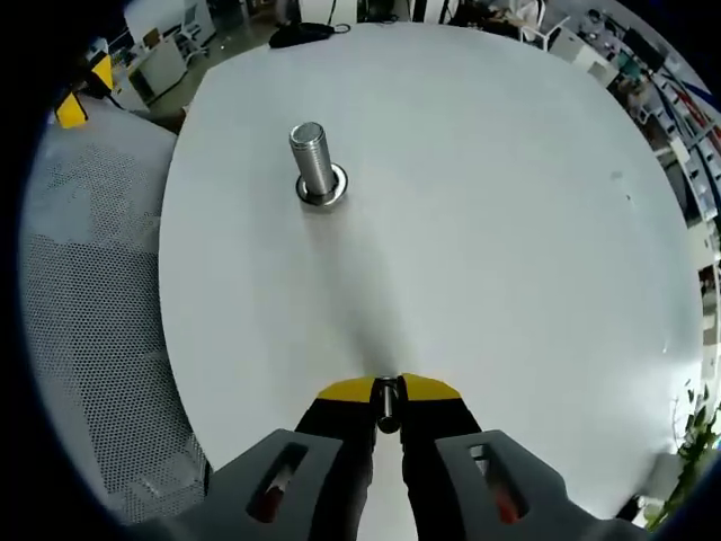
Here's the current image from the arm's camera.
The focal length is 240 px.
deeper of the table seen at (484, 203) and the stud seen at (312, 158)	The table
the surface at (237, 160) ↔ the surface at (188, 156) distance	8.5 cm
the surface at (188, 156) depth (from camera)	18.3 cm
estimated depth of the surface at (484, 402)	14.0 cm
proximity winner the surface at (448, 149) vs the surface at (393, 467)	The surface at (393, 467)
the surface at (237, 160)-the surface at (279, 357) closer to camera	The surface at (279, 357)
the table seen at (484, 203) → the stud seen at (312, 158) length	13.8 cm
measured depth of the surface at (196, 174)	17.7 cm
